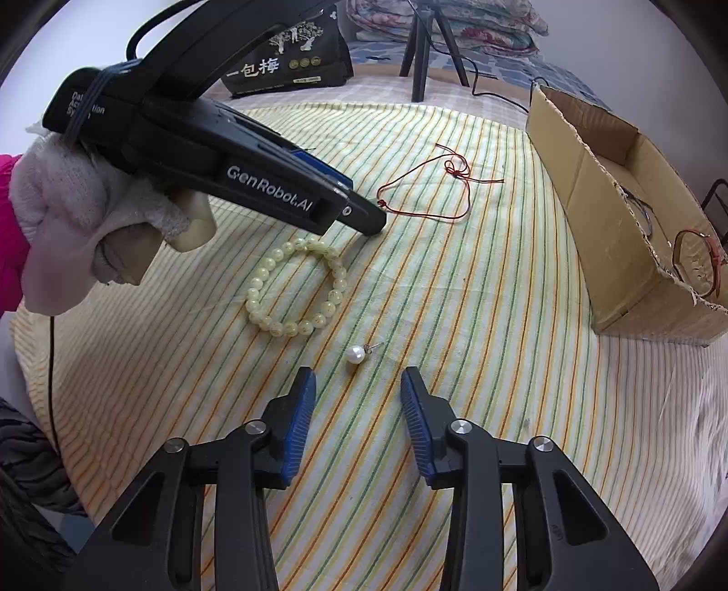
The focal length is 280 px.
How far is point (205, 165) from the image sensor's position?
6.6 cm

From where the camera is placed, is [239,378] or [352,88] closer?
[239,378]

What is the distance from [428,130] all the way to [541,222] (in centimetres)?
14.6

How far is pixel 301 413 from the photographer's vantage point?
8.7 cm

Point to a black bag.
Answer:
(291, 55)

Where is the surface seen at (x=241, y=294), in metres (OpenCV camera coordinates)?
(-0.069, -0.005, 0.155)

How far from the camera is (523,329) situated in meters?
0.127

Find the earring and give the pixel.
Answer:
(356, 353)

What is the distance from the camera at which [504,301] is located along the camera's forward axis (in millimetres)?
136

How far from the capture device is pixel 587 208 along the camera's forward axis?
12.8 cm

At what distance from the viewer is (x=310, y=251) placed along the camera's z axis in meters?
0.165

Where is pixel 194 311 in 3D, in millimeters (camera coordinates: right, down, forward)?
(-103, 6, 154)

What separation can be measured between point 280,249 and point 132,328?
0.127 m

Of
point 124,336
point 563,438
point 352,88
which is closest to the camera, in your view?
point 563,438

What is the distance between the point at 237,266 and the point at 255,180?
102 millimetres

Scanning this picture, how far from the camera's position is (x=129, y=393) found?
129 millimetres

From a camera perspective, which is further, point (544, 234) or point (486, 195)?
point (486, 195)

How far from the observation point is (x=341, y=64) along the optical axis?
321 millimetres

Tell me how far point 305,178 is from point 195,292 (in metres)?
0.122
